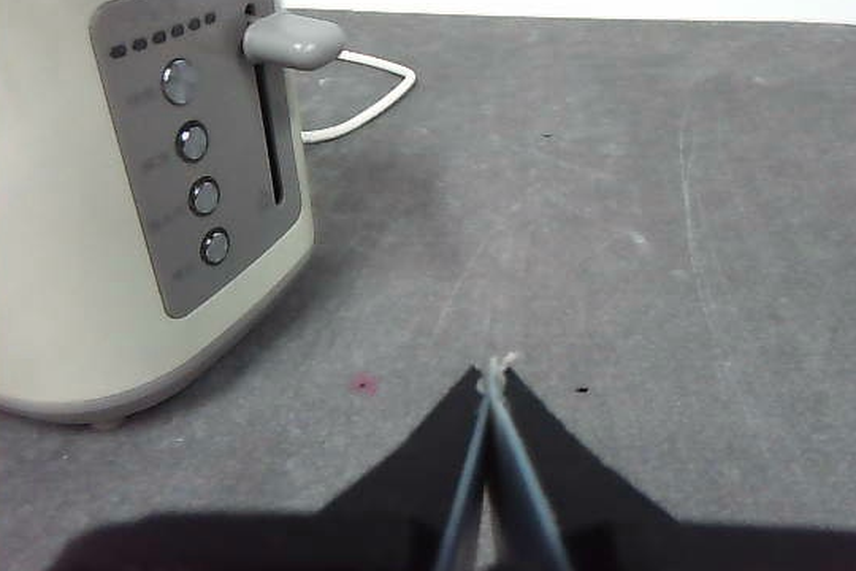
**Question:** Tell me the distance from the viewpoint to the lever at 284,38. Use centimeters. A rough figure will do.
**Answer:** 24

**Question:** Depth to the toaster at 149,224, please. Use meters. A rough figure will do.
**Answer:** 0.23

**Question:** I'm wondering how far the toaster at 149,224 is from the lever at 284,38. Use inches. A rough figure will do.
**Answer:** 3

